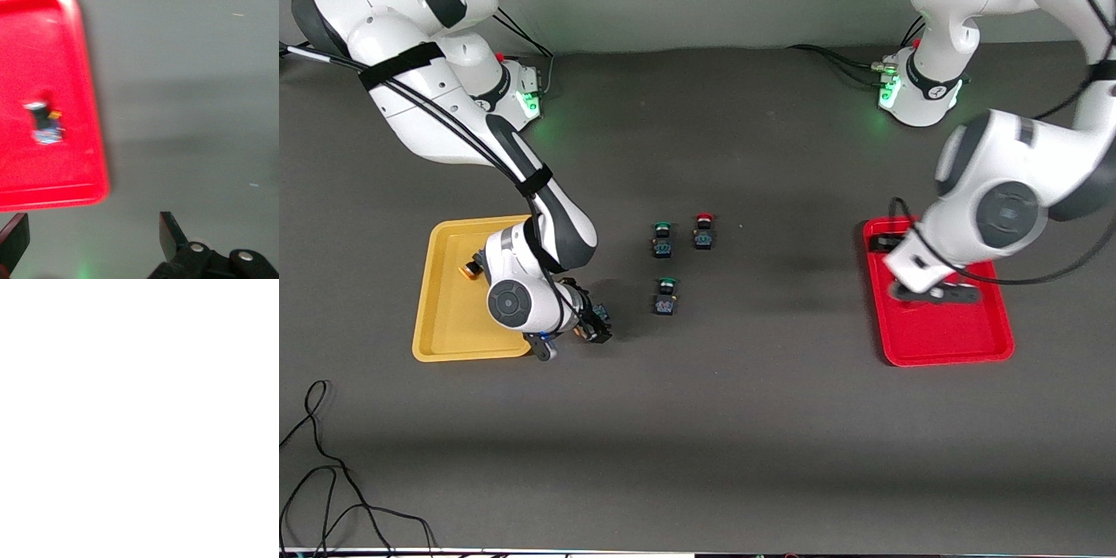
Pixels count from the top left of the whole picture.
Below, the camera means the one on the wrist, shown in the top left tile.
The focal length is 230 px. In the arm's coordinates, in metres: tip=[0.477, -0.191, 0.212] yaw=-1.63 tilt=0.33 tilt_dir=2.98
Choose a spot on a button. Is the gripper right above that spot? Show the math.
Button: pixel (45, 123)
Spot straight below the gripper: (106, 125)
Error right in the image: about -0.091 m
Error up in the image: about 0.015 m
Image right, in the arm's axes = (cos(yaw), sin(yaw)) = (cos(-1.63), sin(-1.63)) = (-0.059, -0.998)
Image up, in the arm's axes = (-sin(yaw), cos(yaw)) = (0.998, -0.059)
Move = error right * image right + error up * image up = -0.091 * (-0.059, -0.998) + 0.015 * (0.998, -0.059) = (0.020, 0.090) m
Target = tip + move = (0.477, -0.191) + (0.020, 0.090) = (0.497, -0.101) m
Length of the move = sqrt(0.020^2 + 0.090^2) = 0.092 m
Lined up (within 0.02 m)? 0.092 >= 0.02, so no
